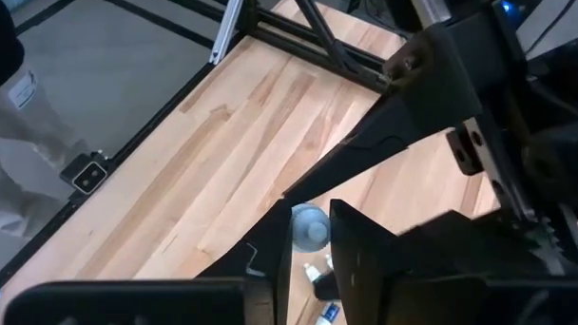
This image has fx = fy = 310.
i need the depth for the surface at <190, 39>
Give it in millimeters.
It's roughly 1833 mm from the lens.
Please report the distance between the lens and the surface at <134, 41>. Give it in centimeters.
Roughly 179.6 cm.
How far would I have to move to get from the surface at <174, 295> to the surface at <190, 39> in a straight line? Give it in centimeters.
About 203.0 cm, straight-line.
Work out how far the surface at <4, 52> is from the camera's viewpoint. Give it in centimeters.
That's 62.9 cm.
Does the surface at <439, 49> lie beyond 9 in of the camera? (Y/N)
N
